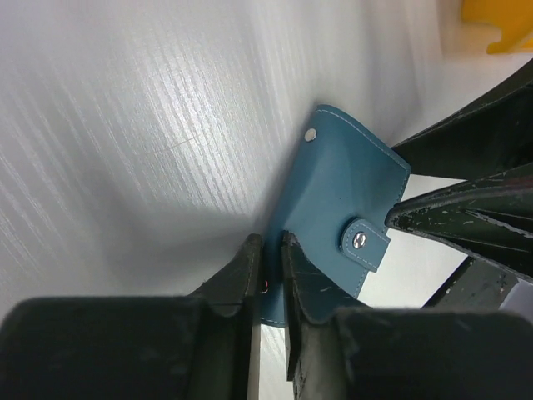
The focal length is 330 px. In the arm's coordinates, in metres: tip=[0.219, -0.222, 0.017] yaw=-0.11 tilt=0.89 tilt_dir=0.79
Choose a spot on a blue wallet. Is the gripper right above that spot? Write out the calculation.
Blue wallet: at (346, 179)
Going straight down, the gripper lands at: (264, 238)
Offset right in the image: about 0.039 m
Offset up in the image: about 0.026 m
Image right, in the arm's axes = (cos(yaw), sin(yaw)) = (cos(-0.11), sin(-0.11)) = (0.994, -0.110)
Image up, in the arm's axes = (-sin(yaw), cos(yaw)) = (0.110, 0.994)
Move = offset right * image right + offset up * image up = 0.039 * (0.994, -0.110) + 0.026 * (0.110, 0.994) = (0.042, 0.022) m
New position = tip + move = (0.219, -0.222) + (0.042, 0.022) = (0.261, -0.200) m
Length of the move = sqrt(0.042^2 + 0.022^2) = 0.047 m
Lined up (within 0.02 m)? 0.047 >= 0.02, so no
